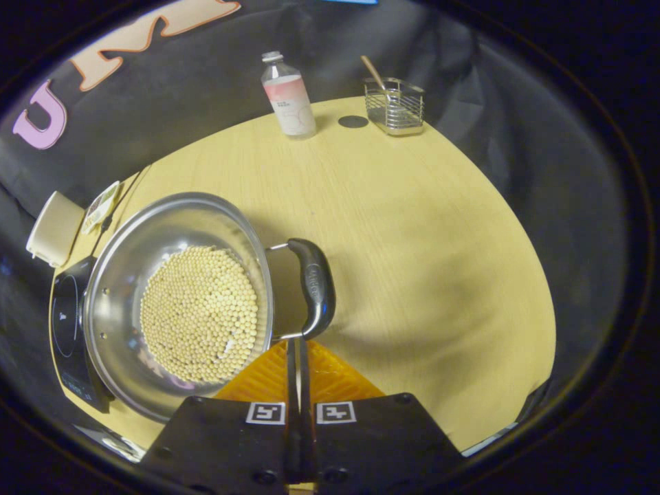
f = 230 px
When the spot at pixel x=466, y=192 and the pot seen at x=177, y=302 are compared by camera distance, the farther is the spot at pixel x=466, y=192.
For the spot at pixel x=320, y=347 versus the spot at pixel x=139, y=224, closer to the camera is the spot at pixel x=320, y=347.
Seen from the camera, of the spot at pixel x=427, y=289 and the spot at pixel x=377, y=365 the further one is the spot at pixel x=427, y=289.
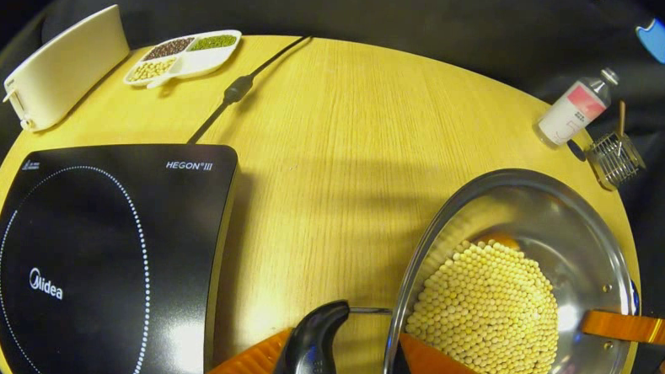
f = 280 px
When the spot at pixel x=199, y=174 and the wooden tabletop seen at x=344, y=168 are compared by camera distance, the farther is the wooden tabletop seen at x=344, y=168.
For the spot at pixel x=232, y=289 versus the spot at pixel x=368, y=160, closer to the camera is the spot at pixel x=232, y=289.
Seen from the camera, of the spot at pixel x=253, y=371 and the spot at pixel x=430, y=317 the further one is the spot at pixel x=430, y=317.
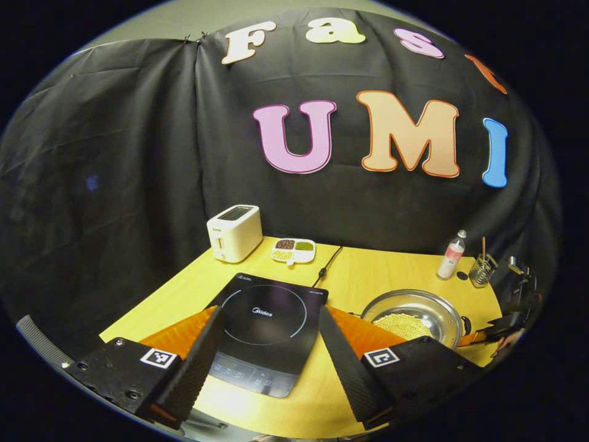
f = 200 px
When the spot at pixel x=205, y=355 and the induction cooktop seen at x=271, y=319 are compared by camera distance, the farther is the induction cooktop seen at x=271, y=319.
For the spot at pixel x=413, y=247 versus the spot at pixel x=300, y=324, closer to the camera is the spot at pixel x=300, y=324.
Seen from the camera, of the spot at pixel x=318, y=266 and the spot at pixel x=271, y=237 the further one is the spot at pixel x=271, y=237.
